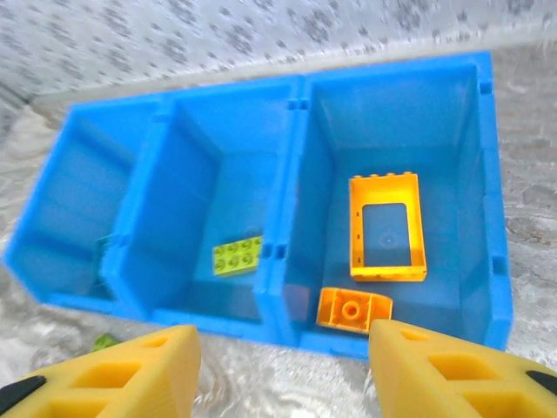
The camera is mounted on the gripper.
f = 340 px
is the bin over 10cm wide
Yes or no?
Yes

